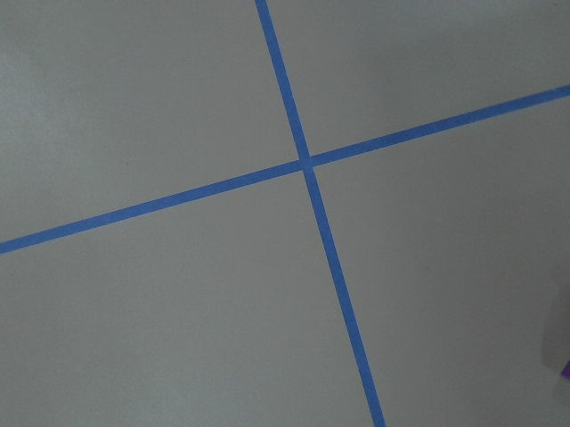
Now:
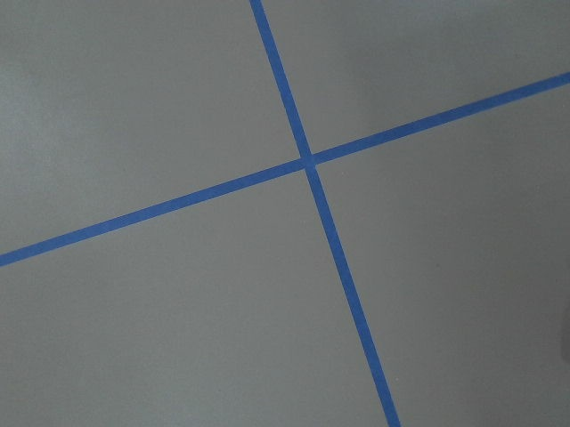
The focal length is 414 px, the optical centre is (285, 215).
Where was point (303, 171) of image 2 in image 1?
[300, 172]
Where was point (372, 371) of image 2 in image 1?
[359, 368]
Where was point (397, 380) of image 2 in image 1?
[383, 377]
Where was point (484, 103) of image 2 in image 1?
[480, 113]
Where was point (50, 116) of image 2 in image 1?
[55, 107]
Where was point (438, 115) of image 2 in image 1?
[435, 122]
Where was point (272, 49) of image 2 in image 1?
[275, 50]
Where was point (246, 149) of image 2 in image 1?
[246, 148]
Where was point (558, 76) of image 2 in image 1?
[555, 90]
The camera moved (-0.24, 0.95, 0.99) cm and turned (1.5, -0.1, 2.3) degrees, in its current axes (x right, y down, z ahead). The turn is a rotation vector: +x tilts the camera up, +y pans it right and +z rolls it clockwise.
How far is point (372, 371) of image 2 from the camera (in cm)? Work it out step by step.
Match in image 1: (359, 368)
Lens distortion: small
Without the rotation = (359, 368) rotated by (-1.5, 0.1, -2.3) degrees = (367, 377)
Parallax in y = 377 - 371 = 6 px, too small to triangulate
Estimated depth ~ 35.5 cm
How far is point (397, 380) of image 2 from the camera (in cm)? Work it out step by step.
Match in image 1: (383, 377)
Lens distortion: small
Without the rotation = (383, 377) rotated by (-1.5, 0.1, -2.3) degrees = (392, 386)
Parallax in y = 386 - 380 = 6 px, too small to triangulate
Estimated depth ~ 35.5 cm
